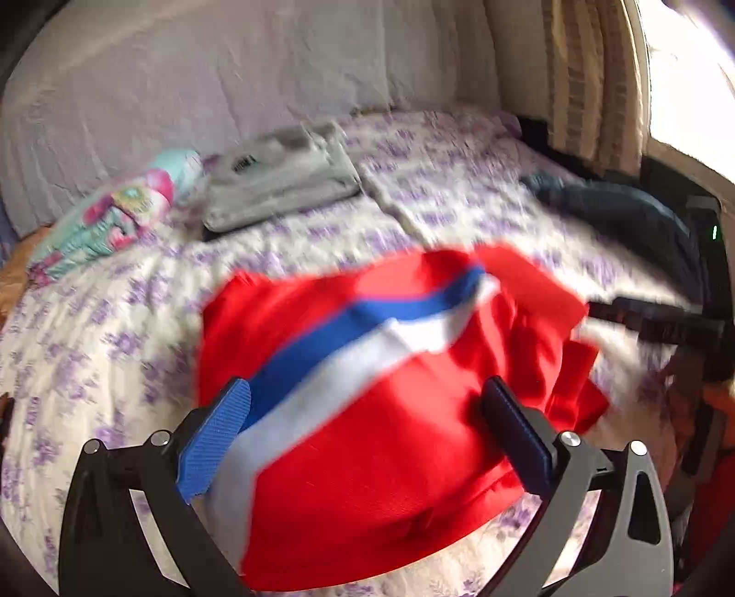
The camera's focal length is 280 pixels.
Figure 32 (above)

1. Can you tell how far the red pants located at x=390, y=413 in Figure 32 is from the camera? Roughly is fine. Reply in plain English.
Its depth is about 9 centimetres.
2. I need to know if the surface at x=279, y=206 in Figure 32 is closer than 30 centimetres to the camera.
No.
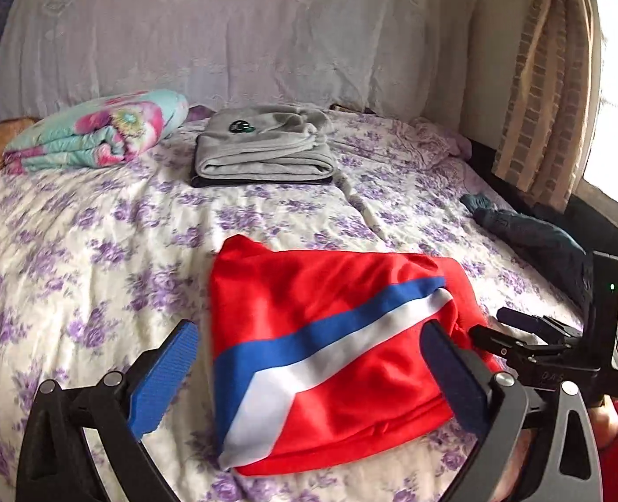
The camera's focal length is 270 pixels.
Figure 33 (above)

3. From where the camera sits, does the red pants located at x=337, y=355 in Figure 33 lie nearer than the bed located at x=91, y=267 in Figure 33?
Yes.
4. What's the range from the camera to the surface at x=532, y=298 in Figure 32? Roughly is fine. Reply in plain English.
It's roughly 14 centimetres from the lens.
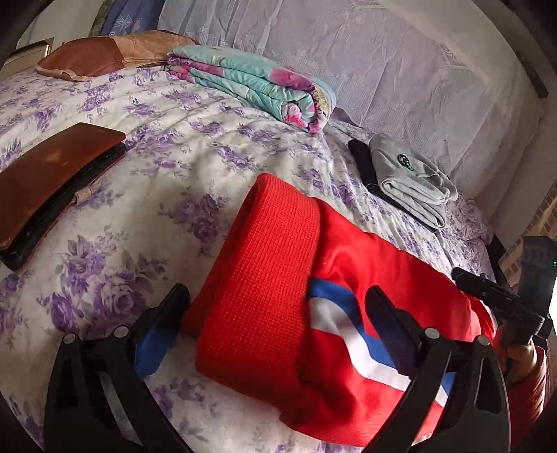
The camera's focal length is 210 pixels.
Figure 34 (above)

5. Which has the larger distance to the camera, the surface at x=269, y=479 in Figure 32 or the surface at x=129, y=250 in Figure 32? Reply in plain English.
The surface at x=129, y=250 in Figure 32 lies farther out.
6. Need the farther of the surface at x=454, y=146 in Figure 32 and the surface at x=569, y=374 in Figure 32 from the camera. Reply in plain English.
I'd go with the surface at x=454, y=146 in Figure 32.
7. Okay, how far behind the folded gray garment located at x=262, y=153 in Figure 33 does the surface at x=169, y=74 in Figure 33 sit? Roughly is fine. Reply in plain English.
About 22 centimetres further away.
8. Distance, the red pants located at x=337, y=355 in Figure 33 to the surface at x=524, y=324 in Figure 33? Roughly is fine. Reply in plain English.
Looks like 23 centimetres.
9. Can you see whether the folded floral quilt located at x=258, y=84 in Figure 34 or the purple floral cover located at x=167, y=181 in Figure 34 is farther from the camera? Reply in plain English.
the folded floral quilt
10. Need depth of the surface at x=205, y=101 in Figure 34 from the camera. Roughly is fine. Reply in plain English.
It's roughly 31 centimetres from the lens.
